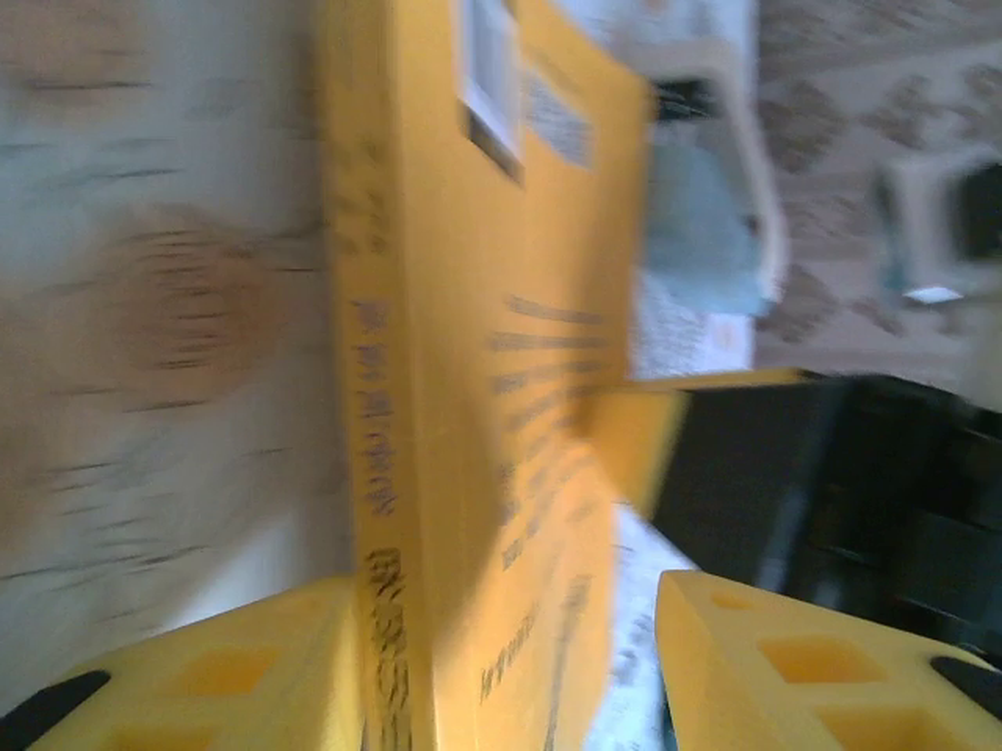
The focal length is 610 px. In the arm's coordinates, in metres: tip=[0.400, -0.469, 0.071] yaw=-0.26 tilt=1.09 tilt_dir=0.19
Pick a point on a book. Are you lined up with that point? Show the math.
Book: at (486, 149)
Where the gripper would land if lowered vertically: (451, 584)
Offset right in the image ≈ 0.017 m
Offset up in the image ≈ 0.075 m
Image right, in the arm's axes = (cos(yaw), sin(yaw)) = (cos(-0.26), sin(-0.26)) = (0.966, -0.257)
Image up, in the arm's axes = (-sin(yaw), cos(yaw)) = (0.257, 0.966)
Move = offset right · image right + offset up · image up = 0.017 · (0.966, -0.257) + 0.075 · (0.257, 0.966) = (0.036, 0.068) m
Goal = tip + move = (0.400, -0.469) + (0.036, 0.068) = (0.436, -0.401) m
Distance to move = √(0.036² + 0.068²) = 0.077 m
Lined up (within 0.02 m)? 0.077 ≥ 0.02, so no
